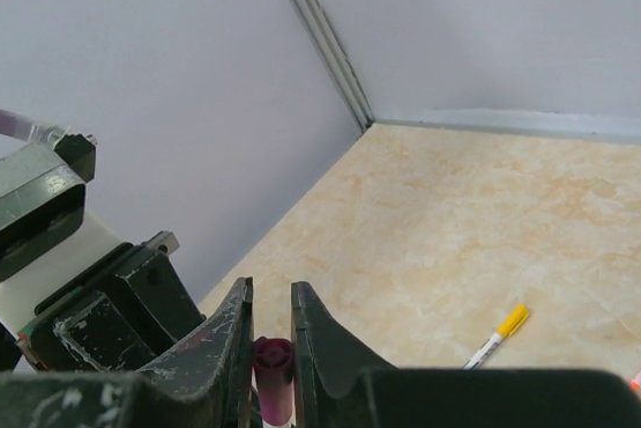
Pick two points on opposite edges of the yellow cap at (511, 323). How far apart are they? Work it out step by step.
Real span ≈ 4.1 cm
Endpoints: (501, 336), (526, 307)
Span in pixels = √((526 - 501)² + (336 - 307)²) = 38 px
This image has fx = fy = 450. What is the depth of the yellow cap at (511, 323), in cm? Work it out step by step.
Depth = focal length · real span / span in pixels = 450 · 4.1 / 38 = 48.6 cm
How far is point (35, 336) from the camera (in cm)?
17.0
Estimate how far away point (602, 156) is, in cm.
56.3
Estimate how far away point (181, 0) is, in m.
0.73
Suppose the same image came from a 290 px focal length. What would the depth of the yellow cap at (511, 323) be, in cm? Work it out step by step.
Depth = focal length · real span / span in pixels = 290 · 4.1 / 38 = 31.3 cm
